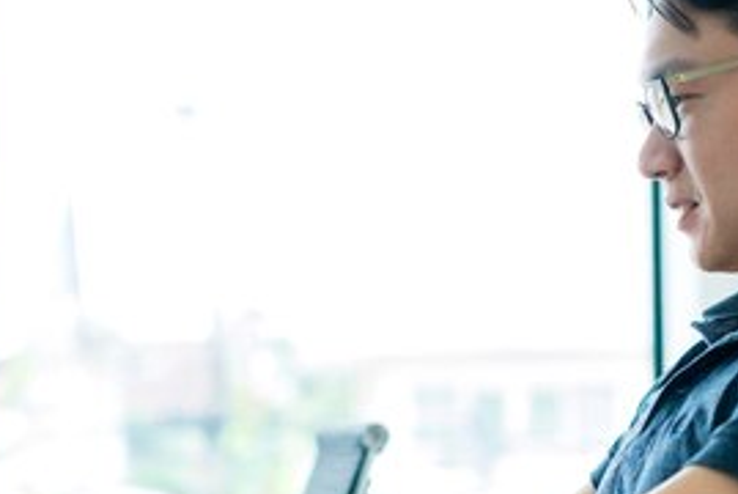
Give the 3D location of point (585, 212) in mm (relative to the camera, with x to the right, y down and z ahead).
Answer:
(531, -84, 4152)

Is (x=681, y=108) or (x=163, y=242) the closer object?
(x=681, y=108)

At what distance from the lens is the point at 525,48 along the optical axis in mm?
4100

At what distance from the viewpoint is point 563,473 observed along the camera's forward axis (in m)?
4.16

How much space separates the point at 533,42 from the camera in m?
4.11

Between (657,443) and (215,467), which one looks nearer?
(657,443)

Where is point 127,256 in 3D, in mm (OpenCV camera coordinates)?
(-575, 24, 4077)

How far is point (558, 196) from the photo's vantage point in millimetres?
4133

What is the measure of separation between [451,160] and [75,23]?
0.94m

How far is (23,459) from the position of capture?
4.01m

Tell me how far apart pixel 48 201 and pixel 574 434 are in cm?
139

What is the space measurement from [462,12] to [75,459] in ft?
4.66

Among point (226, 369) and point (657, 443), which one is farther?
point (226, 369)

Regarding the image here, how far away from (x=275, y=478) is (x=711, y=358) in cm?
267

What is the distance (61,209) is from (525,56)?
1167 millimetres

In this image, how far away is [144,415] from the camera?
413cm

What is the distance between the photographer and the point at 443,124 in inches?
161

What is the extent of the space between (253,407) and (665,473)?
271 cm

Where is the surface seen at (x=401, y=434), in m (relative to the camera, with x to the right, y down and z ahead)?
(0.08, 0.45, 4.02)

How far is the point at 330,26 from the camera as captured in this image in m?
4.10

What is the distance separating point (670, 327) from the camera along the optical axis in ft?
13.2
